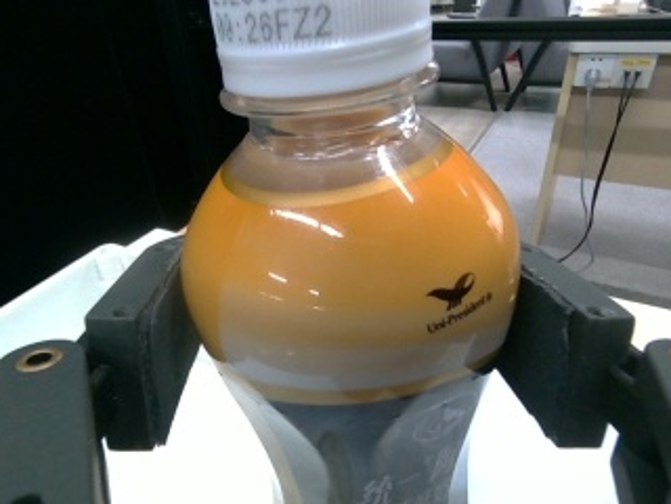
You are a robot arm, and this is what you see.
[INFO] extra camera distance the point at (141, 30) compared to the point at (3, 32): 28 centimetres.
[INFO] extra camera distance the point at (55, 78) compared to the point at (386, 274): 97 centimetres.
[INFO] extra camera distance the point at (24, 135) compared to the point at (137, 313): 93 centimetres.
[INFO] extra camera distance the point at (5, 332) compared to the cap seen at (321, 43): 23 centimetres.
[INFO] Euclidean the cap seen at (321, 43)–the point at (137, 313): 5 centimetres.
